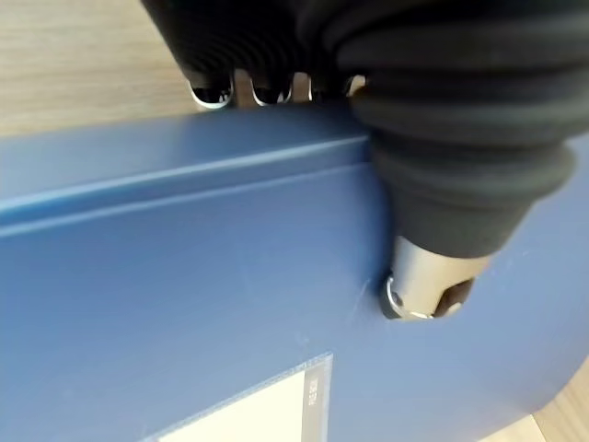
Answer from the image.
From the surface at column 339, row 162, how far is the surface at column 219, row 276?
4.2 centimeters

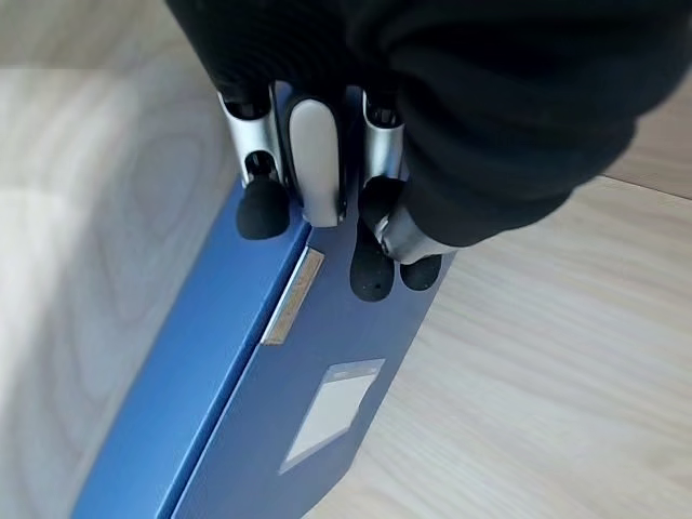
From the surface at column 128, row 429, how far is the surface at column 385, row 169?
13.7 centimeters

